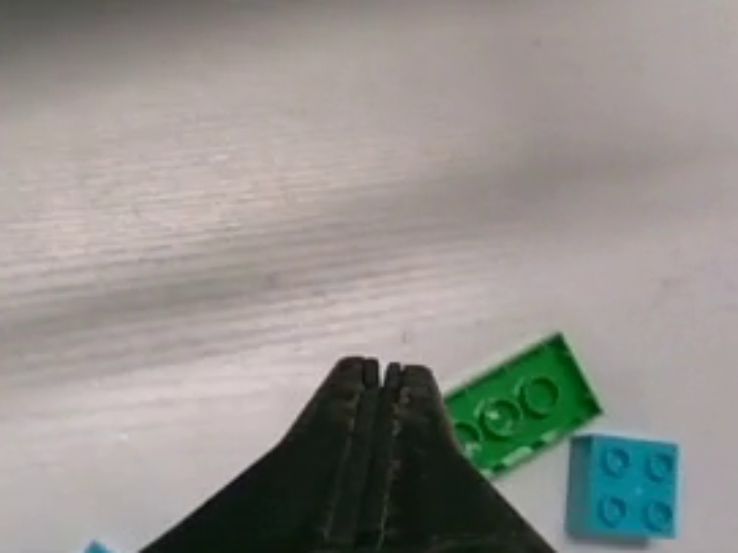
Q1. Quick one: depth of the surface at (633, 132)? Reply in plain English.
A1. Seen from the camera, the surface at (633, 132) lies at a depth of 39.6 centimeters.

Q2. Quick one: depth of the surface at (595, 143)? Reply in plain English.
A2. Seen from the camera, the surface at (595, 143) lies at a depth of 39.1 centimeters.

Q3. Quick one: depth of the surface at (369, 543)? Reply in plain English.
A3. Seen from the camera, the surface at (369, 543) lies at a depth of 8.4 centimeters.

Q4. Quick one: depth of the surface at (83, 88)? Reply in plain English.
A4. Seen from the camera, the surface at (83, 88) lies at a depth of 35.4 centimeters.

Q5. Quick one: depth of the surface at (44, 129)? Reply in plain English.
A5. Seen from the camera, the surface at (44, 129) lies at a depth of 34.9 centimeters.

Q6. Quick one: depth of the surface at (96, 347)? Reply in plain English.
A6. Seen from the camera, the surface at (96, 347) lies at a depth of 33.8 centimeters.

